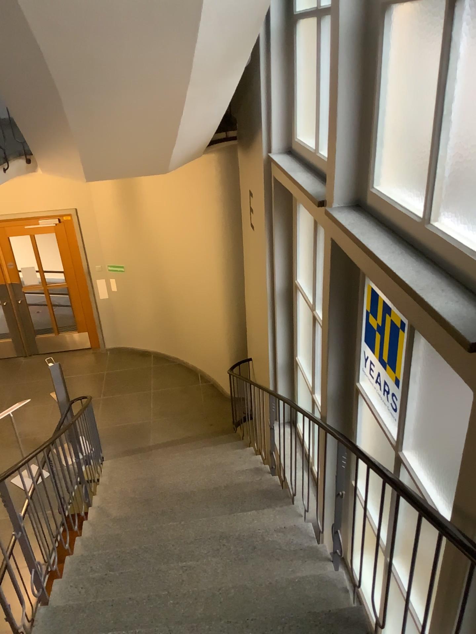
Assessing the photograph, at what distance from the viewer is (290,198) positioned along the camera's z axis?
4.45 metres

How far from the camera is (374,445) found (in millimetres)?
3033

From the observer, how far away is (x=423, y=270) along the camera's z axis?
2.11m

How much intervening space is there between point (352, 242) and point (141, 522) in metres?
2.60

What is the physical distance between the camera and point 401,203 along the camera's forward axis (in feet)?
8.00

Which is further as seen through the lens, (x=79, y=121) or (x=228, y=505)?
(x=228, y=505)

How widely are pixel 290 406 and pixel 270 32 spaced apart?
2931mm

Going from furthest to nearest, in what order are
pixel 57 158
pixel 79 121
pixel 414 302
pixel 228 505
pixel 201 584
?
pixel 57 158 > pixel 228 505 > pixel 79 121 > pixel 201 584 > pixel 414 302

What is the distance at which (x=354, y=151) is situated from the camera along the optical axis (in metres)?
2.81

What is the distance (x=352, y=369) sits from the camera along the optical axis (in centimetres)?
334

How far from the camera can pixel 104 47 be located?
102 inches

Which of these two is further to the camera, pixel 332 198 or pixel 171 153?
pixel 171 153

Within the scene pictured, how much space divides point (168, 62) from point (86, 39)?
483mm

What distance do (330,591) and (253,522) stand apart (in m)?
1.10

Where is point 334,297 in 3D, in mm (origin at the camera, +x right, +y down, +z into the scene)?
(612, -81, 3283)

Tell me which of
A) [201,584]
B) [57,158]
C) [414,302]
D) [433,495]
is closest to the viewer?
[414,302]

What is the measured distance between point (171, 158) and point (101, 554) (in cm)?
316

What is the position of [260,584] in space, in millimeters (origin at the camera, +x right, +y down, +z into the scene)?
(126, 1480, 2826)

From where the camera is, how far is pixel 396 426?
9.03 feet

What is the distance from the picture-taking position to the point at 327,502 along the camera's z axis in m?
3.15

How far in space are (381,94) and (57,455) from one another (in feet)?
9.56

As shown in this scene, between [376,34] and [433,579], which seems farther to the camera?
[376,34]

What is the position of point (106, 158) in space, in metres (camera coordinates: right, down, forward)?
(-1.07, -1.25, 4.31)
